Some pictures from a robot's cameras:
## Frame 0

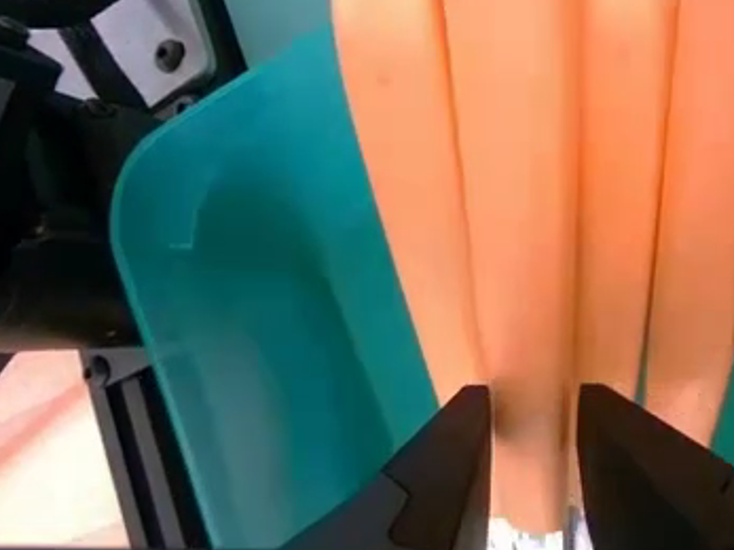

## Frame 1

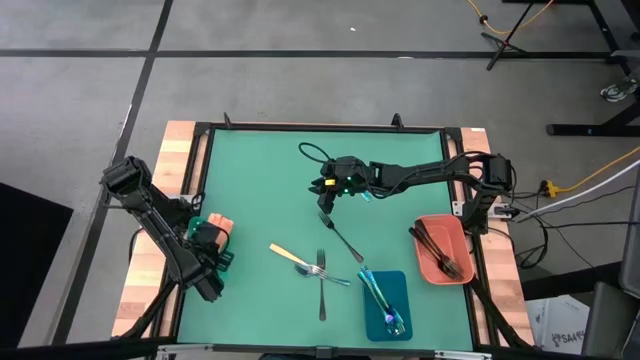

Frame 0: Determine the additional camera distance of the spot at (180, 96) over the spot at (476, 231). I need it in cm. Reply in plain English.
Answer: By about 10.4 centimeters.
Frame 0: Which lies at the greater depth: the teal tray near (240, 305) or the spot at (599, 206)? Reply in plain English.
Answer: The teal tray near (240, 305), it's more distant.
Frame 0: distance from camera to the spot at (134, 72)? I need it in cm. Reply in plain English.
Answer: 21.1 centimeters from the camera.
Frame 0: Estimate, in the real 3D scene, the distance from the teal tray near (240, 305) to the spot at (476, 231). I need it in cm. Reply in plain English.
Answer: That's roughly 9.3 centimeters.
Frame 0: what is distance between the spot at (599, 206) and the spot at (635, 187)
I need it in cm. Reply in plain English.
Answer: Around 0.6 centimeters.
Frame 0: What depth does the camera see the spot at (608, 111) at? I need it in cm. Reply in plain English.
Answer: The spot at (608, 111) sits about 9.5 centimeters away.
